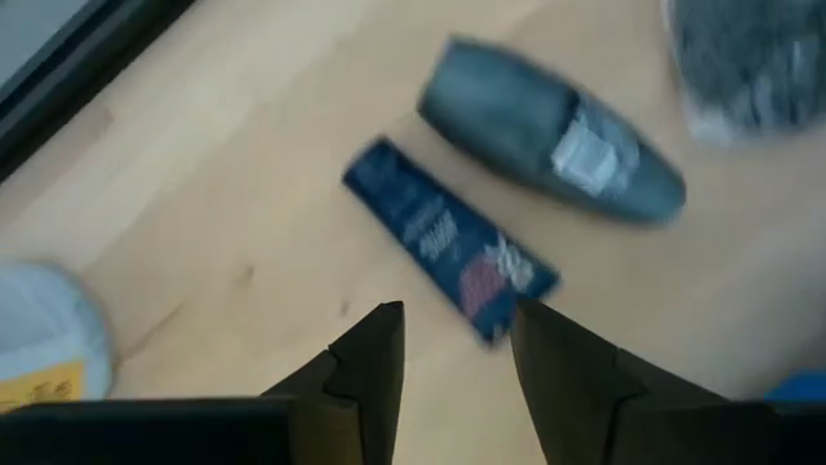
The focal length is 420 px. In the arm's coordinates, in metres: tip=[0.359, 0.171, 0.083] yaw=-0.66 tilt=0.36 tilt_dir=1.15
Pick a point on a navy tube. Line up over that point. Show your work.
Navy tube: at (444, 239)
Going straight down, the gripper lands at: (455, 281)
Gap right in the image ≈ -0.003 m
Gap up in the image ≈ 0.018 m
Image right, in the arm's axes = (cos(yaw), sin(yaw)) = (cos(-0.66), sin(-0.66)) = (0.790, -0.613)
Image up, in the arm's axes = (-sin(yaw), cos(yaw)) = (0.613, 0.790)
Move = gap right × image right + gap up × image up = -0.003 × (0.790, -0.613) + 0.018 × (0.613, 0.790) = (0.009, 0.016) m
New position = tip + move = (0.359, 0.171) + (0.009, 0.016) = (0.368, 0.187) m
Length of the move = √(0.009² + 0.016²) = 0.018 m
Lined up before the move (within 0.02 m)? 0.018 < 0.02, so yes
